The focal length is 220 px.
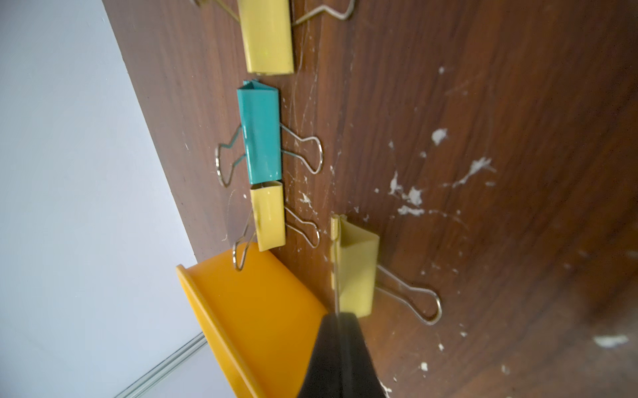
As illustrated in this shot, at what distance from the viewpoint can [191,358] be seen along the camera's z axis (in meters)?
0.726

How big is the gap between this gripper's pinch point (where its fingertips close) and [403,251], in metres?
0.046

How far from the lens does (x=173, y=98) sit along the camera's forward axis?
25.5 cm

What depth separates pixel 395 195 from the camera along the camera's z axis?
98mm

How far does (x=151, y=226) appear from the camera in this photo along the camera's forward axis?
493 mm

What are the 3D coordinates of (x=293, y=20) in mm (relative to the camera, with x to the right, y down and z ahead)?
(-15, -76, 100)

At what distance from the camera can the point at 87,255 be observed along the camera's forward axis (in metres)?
0.436

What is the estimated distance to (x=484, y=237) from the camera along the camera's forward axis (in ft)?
0.257

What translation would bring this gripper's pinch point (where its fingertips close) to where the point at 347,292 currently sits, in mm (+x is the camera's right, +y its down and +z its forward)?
(10, -5, 24)

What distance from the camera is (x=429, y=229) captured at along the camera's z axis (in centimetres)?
9.2

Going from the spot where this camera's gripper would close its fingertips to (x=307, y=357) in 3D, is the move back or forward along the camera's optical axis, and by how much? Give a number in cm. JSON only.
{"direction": "forward", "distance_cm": 3.9}

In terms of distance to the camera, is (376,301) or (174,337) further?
(174,337)

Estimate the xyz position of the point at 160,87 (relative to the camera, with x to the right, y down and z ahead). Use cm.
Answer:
(-20.6, -13.0, 27.4)

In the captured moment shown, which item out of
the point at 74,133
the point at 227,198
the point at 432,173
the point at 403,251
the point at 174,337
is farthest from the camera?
the point at 174,337

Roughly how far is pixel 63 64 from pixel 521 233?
53.0 centimetres

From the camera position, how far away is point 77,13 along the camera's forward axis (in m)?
0.302

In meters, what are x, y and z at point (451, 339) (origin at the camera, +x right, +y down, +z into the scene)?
(0.057, 0.060, 0.104)

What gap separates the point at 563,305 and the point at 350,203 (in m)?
0.084

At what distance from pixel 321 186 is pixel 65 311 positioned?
25.95 inches

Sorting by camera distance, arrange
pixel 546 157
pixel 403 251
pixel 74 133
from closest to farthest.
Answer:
pixel 546 157, pixel 403 251, pixel 74 133

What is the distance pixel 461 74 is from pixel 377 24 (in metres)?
0.033

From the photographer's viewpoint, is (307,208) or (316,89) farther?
(307,208)

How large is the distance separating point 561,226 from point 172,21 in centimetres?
27.4

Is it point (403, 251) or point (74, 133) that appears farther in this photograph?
point (74, 133)

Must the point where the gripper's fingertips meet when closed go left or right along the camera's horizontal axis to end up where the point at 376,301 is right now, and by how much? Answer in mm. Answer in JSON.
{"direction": "right", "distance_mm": 28}

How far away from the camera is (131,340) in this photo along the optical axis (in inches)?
23.40

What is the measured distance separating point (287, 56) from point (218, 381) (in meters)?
0.883
